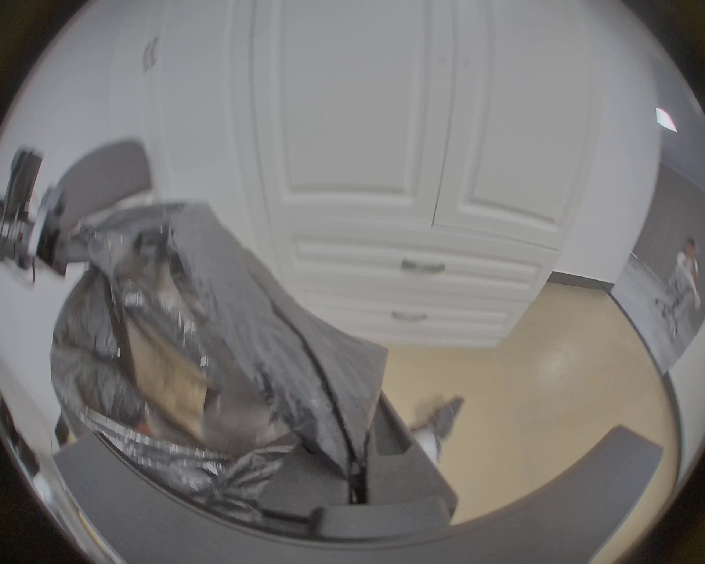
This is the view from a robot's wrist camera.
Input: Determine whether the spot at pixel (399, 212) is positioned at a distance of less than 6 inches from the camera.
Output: No.
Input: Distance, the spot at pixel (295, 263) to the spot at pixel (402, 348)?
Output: 18.9 inches.
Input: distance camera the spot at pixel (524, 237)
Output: 14.1 inches.
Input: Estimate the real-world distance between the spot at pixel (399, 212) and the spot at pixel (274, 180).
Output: 11.5 inches.
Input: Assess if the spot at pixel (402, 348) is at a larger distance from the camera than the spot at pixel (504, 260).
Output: Yes.
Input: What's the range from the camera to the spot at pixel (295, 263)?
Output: 20.4 inches.
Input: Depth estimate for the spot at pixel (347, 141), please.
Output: 12.6 inches.
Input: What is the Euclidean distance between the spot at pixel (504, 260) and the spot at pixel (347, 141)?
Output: 18.3 inches.
